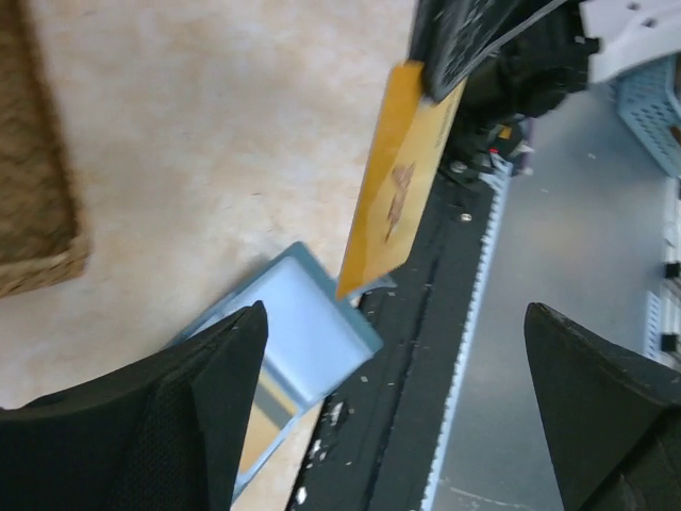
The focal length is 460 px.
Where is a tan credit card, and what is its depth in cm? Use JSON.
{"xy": [415, 119], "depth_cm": 15.5}
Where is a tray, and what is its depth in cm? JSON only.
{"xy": [12, 240], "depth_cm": 25.4}
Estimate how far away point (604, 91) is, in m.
0.734
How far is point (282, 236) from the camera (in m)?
0.357
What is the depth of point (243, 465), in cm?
29.9
